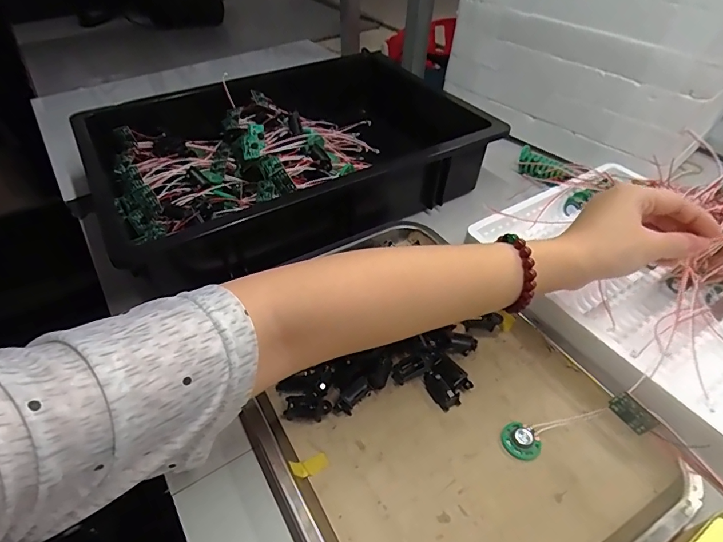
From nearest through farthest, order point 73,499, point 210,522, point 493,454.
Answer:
point 73,499 < point 210,522 < point 493,454

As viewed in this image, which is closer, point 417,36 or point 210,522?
point 210,522

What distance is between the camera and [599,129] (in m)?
0.58

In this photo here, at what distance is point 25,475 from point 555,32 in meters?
0.69

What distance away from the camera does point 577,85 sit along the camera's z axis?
22.78 inches

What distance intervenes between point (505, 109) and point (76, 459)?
664 millimetres

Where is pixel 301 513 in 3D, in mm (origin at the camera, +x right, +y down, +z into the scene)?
(-40, 157, 280)

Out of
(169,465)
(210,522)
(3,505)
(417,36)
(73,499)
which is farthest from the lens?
(417,36)

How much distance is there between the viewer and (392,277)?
27.9cm

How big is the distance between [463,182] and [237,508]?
434mm

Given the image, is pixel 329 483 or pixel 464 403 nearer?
pixel 329 483

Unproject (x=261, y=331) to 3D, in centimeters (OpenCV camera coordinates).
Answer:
(-5.8, 3.5, 24.8)

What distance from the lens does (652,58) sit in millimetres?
511

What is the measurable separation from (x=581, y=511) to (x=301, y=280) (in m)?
0.25

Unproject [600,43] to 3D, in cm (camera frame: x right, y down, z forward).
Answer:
(29.1, -27.8, 54.8)

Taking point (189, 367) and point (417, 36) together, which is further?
point (417, 36)

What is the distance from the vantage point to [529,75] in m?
0.61

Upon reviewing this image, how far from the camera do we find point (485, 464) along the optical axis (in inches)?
12.92

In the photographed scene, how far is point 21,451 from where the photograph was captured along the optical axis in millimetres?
168

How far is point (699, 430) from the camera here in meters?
0.32

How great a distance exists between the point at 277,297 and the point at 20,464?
0.451 feet

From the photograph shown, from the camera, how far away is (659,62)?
506 mm

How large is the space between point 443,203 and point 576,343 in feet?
0.79
